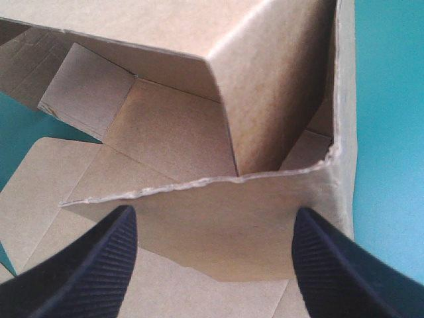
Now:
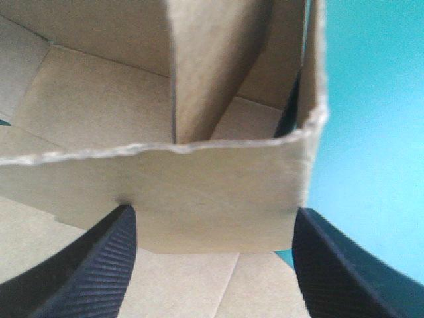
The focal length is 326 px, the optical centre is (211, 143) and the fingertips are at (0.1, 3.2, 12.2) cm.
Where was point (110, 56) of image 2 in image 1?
[182, 88]
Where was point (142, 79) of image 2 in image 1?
[209, 107]
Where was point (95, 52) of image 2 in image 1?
[171, 84]
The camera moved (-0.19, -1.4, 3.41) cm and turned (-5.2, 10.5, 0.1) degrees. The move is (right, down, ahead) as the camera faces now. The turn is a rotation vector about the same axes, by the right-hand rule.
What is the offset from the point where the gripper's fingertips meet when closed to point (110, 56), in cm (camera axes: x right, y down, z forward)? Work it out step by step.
Match in image 1: (182, 88)
Lens distortion: small
Without the rotation = (182, 88) rotated by (5.2, -10.5, -0.1) degrees = (119, 55)
Disparity in x = 119 - 110 = 9 px, too small to triangulate
Depth ≈ 30.4 cm
Right of the camera ≈ -9.3 cm
Down from the camera ≈ -8.0 cm
Offset = (right, down, depth) - fingertips = (-9.3, -8.0, 30.4) - (0.1, 3.2, 12.2) = (-9.4, -11.2, 18.2) cm
If I closed now, would that point be between the fingertips? no
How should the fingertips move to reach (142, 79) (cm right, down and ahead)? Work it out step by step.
Match in image 1: (209, 107)
Lens distortion: small
Without the rotation = (209, 107) rotated by (5.2, -10.5, -0.1) degrees = (148, 76)
Disparity in x = 148 - 142 = 6 px, too small to triangulate
Depth ≈ 30.0 cm
Right of the camera = (x - centre x) × depth / focal length = (142 - 211) × 30.0 / 326 = -6.3 cm
Down from the camera = (y - centre y) × depth / focal length = (79 - 143) × 30.0 / 326 = -5.9 cm
Offset = (right, down, depth) - fingertips = (-6.3, -5.9, 30.0) - (0.1, 3.2, 12.2) = (-6.4, -9.1, 17.8) cm
If I closed now, would that point be between the fingertips? no
